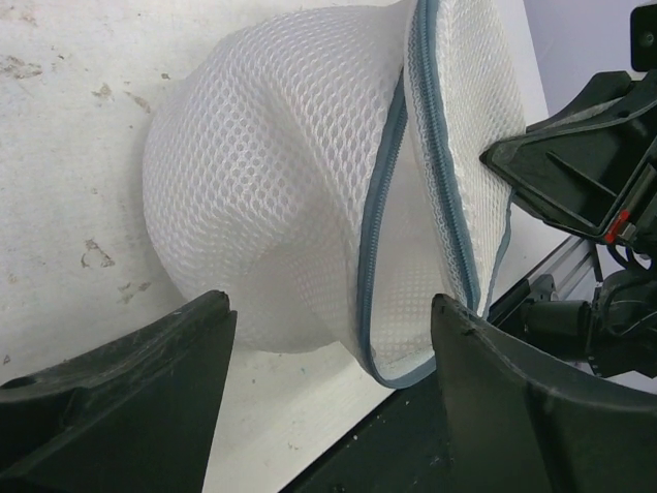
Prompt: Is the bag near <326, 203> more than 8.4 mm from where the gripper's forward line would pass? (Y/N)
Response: Y

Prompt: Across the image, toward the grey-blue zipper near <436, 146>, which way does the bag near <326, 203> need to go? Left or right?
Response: Right

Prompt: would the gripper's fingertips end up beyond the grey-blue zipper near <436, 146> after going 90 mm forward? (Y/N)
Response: Y

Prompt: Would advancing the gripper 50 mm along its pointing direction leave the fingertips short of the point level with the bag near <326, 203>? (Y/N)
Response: N

